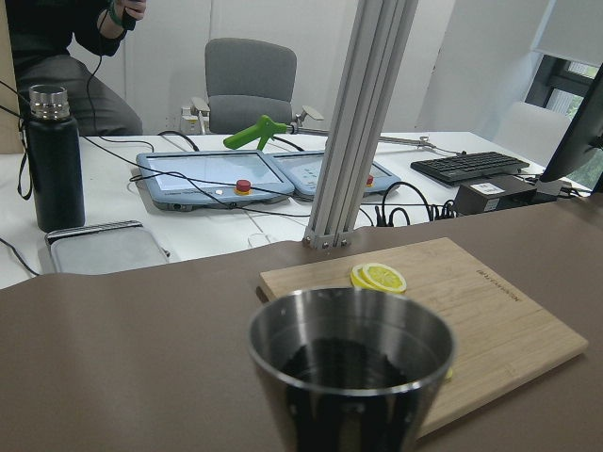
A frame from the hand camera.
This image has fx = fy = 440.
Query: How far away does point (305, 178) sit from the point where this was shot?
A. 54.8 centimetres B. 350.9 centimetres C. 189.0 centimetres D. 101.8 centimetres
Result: D
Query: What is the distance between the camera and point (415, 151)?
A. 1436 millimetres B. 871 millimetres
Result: A
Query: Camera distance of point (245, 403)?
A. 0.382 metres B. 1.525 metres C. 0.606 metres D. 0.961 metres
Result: A
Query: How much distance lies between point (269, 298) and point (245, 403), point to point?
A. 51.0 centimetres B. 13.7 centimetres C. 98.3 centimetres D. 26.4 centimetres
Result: B
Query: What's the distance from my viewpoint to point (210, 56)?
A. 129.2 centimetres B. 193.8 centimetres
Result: B
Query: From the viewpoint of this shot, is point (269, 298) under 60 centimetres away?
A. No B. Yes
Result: B
